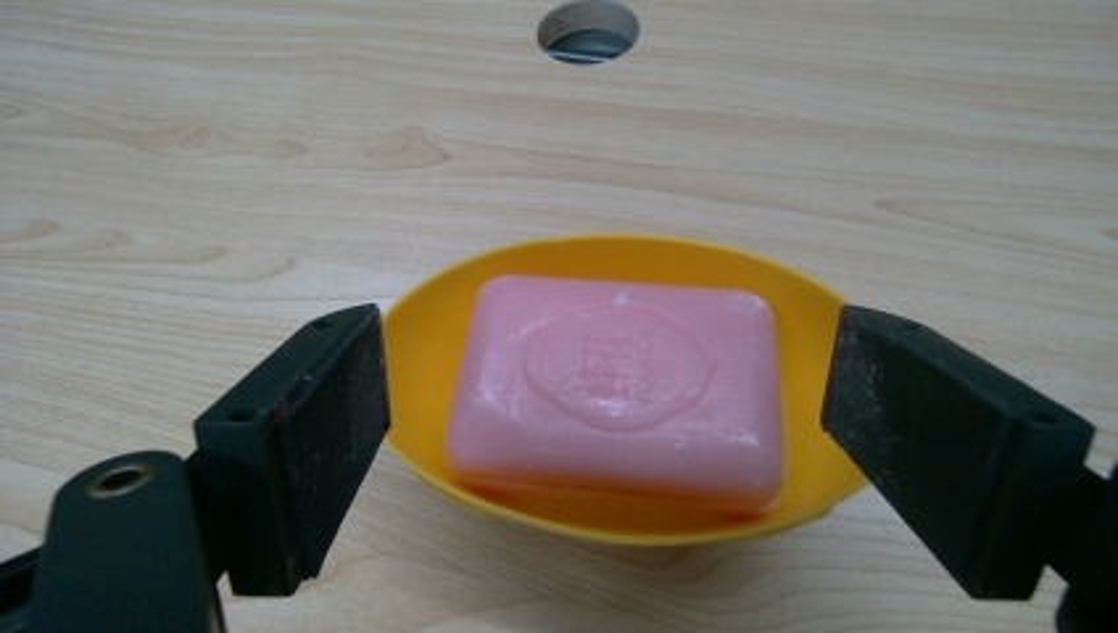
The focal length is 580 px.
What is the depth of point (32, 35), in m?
0.317
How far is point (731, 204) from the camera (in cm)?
22.2
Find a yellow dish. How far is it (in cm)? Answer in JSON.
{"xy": [431, 344], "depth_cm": 15.4}
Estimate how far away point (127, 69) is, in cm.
29.6
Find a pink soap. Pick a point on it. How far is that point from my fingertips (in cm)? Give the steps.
Where the fingertips would meet: pixel (603, 349), depth ≈ 11.2 cm
Pink soap: pixel (615, 389), depth ≈ 13.3 cm
Forward = object depth − fingertip depth = 13.3 − 11.2 = 2.1 cm
Right of the fingertips ≈ 0.4 cm
Down from the fingertips ≈ 1.0 cm
Total distance = √(forward² + right² + down²) = √(2.1² + 0.4² + 1.0²) = 2.4 cm
